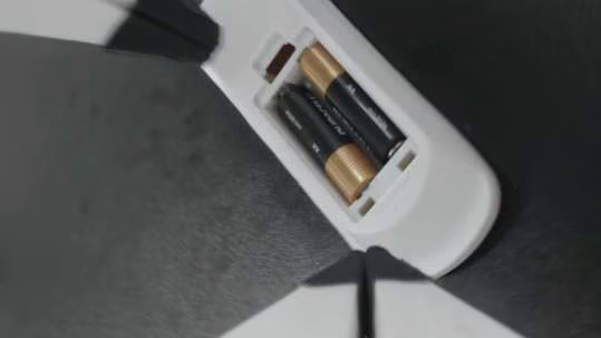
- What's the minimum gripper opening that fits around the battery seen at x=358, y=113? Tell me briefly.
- Width-wise, the battery seen at x=358, y=113 comes in at 1.3 centimeters.
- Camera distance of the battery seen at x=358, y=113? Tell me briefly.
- The distance between the lens and the battery seen at x=358, y=113 is 23.0 centimeters.
